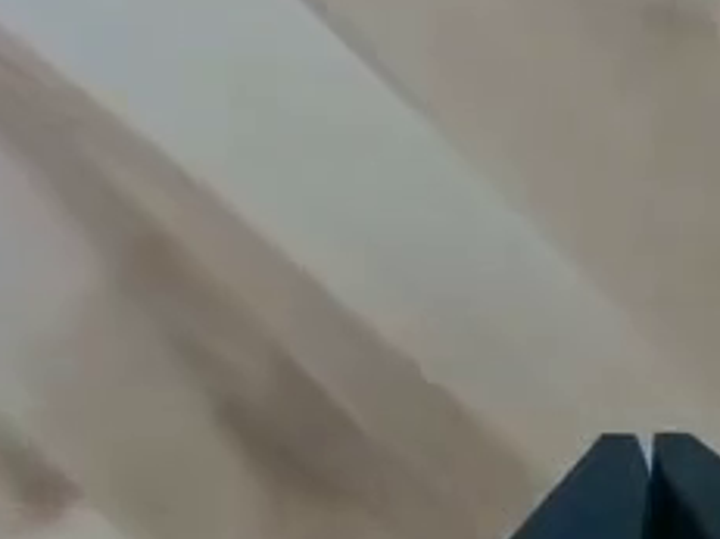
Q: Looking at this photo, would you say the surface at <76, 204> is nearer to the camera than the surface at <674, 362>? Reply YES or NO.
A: NO
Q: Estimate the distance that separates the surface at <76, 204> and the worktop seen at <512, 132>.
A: 3.1 inches
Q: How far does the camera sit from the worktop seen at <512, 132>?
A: 6.7 inches
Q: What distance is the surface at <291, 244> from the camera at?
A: 7.2 inches
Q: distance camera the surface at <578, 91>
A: 6.6 inches
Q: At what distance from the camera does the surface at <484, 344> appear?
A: 6.7 inches
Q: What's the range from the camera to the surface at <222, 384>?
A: 7.2 inches
